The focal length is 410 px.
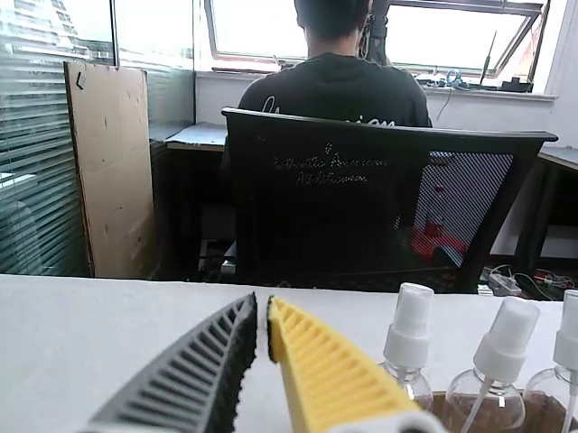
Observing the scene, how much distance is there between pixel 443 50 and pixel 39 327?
2.336 m

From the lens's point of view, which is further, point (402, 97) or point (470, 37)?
point (470, 37)

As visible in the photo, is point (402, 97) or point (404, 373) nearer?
point (404, 373)

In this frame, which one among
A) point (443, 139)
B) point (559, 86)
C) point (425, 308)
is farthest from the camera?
point (559, 86)

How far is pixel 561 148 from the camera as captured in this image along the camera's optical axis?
2.075 metres

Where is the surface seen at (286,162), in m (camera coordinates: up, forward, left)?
(0.089, 0.653, 0.004)

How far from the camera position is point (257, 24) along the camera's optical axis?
7.063 ft

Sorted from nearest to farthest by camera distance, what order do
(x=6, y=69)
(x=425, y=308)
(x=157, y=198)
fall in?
(x=425, y=308) < (x=6, y=69) < (x=157, y=198)

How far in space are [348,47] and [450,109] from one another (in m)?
1.364

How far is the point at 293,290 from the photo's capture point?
504mm

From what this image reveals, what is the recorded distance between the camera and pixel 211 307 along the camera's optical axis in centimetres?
46.3

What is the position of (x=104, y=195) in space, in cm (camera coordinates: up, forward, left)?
(6.1, 109.5, 49.4)

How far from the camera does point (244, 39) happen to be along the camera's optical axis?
7.166 ft

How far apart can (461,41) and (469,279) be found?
1.870 metres

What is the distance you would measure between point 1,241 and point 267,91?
623 mm

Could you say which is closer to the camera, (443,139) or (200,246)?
(443,139)

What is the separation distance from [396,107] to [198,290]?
62.8cm

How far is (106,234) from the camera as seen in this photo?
3.633 feet

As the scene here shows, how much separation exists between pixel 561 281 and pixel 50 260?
7.461ft

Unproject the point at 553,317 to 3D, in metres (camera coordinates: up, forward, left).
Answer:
(-0.115, 0.470, -0.304)

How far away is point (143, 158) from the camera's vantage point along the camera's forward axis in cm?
135.0

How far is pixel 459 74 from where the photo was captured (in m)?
2.187

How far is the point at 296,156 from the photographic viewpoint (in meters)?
0.646
